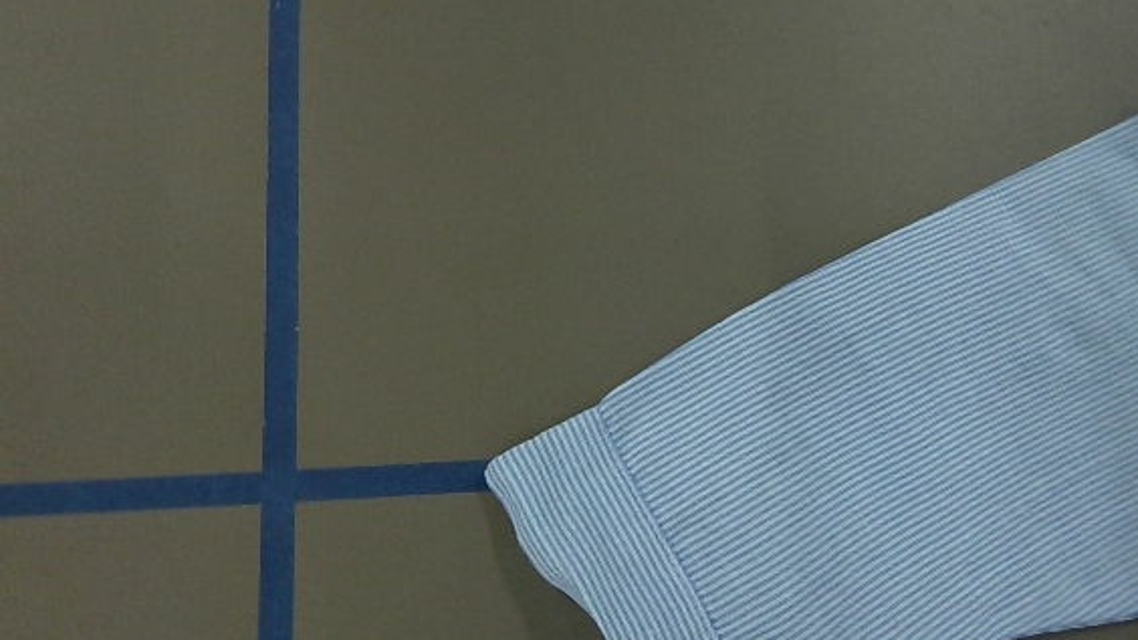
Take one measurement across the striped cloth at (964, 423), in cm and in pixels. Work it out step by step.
True span ≈ 14.2 cm
Edges: (878, 241), (1061, 628)
Span in pixels = √((1061 - 878)² + (628 - 241)²) = 428 px
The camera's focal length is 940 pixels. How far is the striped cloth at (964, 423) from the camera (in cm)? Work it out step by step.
Distance from the camera = focal length × true span / span in pixels = 940 × 14.2 / 428 = 31.2 cm
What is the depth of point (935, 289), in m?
0.328
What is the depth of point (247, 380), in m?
0.292
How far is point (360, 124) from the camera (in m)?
0.315
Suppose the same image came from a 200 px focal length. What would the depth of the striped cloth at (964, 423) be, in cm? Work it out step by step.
Distance from the camera = focal length × true span / span in pixels = 200 × 14.2 / 428 = 6.6 cm
